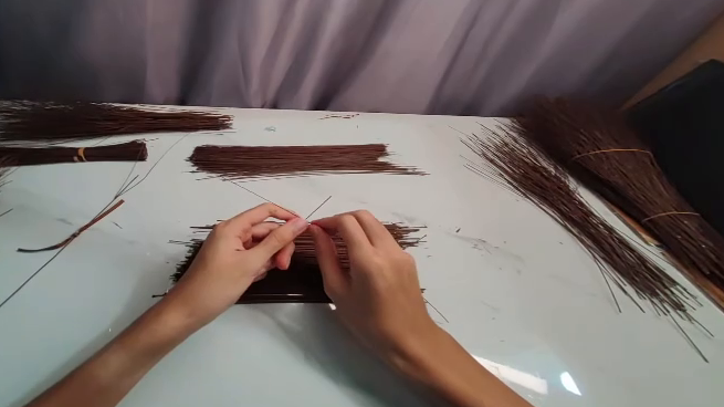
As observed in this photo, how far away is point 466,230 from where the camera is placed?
0.475 m

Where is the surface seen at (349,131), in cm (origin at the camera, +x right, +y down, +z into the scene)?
(-2.0, -16.4, 58.9)

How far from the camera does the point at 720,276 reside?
1.561 ft

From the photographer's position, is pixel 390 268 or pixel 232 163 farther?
pixel 232 163

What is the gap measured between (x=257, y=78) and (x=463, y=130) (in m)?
0.387

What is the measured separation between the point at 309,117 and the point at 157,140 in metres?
0.268

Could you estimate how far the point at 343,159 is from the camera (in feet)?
1.693

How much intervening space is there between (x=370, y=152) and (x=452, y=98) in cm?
27.7

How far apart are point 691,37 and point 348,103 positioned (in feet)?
1.716

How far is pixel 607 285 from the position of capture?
1.482 feet

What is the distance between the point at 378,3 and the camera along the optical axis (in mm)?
448

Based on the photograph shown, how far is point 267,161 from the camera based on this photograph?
1.590 ft

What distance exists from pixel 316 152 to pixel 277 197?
0.437ft

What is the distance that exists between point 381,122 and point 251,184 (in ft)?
1.019

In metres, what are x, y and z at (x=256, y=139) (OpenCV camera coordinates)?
(-0.168, -0.132, 0.524)

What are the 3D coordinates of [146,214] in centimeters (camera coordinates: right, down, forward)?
(-25.6, 2.1, 39.3)

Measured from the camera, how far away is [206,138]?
1.657ft

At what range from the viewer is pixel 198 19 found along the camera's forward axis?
1.337 ft

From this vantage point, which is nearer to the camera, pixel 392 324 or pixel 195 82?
pixel 392 324

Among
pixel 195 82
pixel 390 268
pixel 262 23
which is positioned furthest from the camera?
pixel 195 82

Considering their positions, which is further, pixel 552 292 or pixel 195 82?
pixel 195 82

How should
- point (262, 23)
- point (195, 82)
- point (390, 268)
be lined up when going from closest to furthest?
point (390, 268) → point (262, 23) → point (195, 82)

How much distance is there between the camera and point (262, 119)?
0.574 m
